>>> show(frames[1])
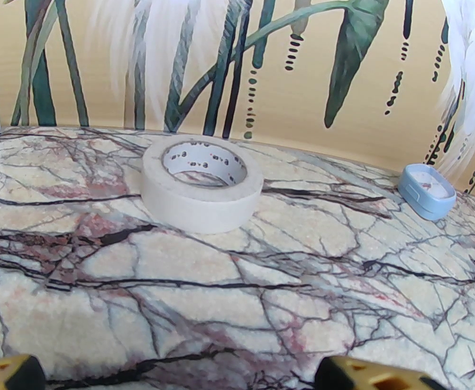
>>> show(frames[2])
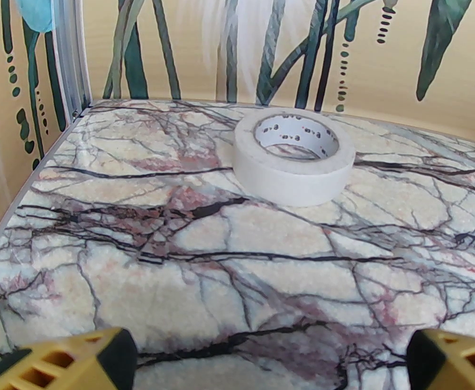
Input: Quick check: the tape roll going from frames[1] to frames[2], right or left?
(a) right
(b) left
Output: a
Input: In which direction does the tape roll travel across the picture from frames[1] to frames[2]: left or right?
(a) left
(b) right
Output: b
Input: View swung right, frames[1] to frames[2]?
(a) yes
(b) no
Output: b
